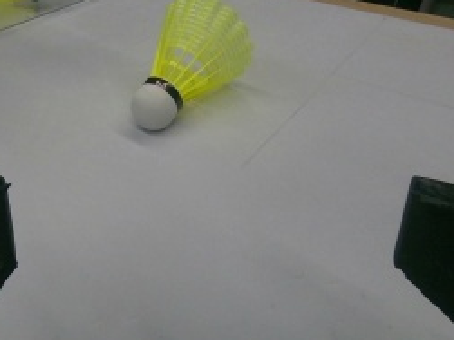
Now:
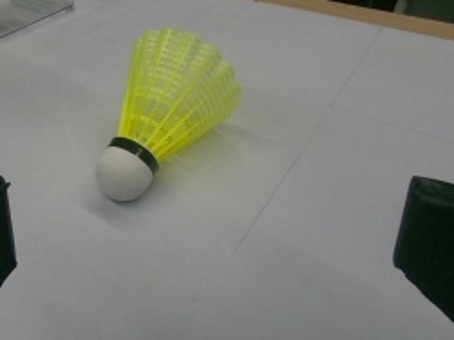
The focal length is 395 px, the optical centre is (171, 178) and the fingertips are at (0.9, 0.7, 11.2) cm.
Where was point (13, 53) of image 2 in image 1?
[57, 26]
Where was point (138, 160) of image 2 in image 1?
[167, 94]
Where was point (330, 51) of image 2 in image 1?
[336, 33]
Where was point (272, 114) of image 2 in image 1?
[280, 77]
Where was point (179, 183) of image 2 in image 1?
[198, 121]
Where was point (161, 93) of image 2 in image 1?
[188, 43]
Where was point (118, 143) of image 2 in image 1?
[151, 81]
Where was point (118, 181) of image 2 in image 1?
[149, 109]
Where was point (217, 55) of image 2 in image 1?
[235, 16]
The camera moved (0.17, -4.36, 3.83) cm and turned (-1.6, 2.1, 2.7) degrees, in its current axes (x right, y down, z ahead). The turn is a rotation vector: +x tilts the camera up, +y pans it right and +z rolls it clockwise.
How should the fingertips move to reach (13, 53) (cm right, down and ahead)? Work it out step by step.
In image 1: (57, 26)
Lens distortion: small
Without the rotation = (57, 26) rotated by (1.6, -2.1, -2.7) degrees = (32, 17)
Shift in y = 17 - 53 = -36 px
Pixels from centre = 17 - 178 = -161 px
Depth = (focal length * move down - pixels from centre * move ahead) / shift = (395 * (-4.36) - (-161) * 3.83) / (-36) = (-1722.2 - (-616.63)) / (-36) = -1105.57 / (-36) = 30.7 cm
Right of the camera = (x - centre x) * depth / focal length = (13 - 171) * 30.7 / 395 = -12.3 cm
Down from the camera = (y - centre y) * depth / focal length = (53 - 178) * 30.7 / 395 = -9.7 cm
Offset = (right, down, depth) - fingertips = (-12.3, -9.7, 30.7) - (0.9, 0.7, 11.2) = (-13.2, -10.4, 19.5) cm
Between the fingers? no
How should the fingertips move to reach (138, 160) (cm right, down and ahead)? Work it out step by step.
In image 1: (167, 94)
Lens distortion: small
Without the rotation = (167, 94) rotated by (1.6, -2.1, -2.7) degrees = (148, 83)
Shift in y = 83 - 160 = -77 px
Pixels from centre = 83 - 178 = -95 px
Depth = (focal length * move down - pixels from centre * move ahead) / shift = (395 * (-4.36) - (-95) * 3.83) / (-77) = (-1722.2 - (-363.85)) / (-77) = -1358.35 / (-77) = 17.6 cm
Right of the camera = (x - centre x) * depth / focal length = (138 - 171) * 17.6 / 395 = -1.5 cm
Down from the camera = (y - centre y) * depth / focal length = (160 - 178) * 17.6 / 395 = -0.8 cm
Offset = (right, down, depth) - fingertips = (-1.5, -0.8, 17.6) - (0.9, 0.7, 11.2) = (-2.4, -1.5, 6.4) cm
Between the fingers? no
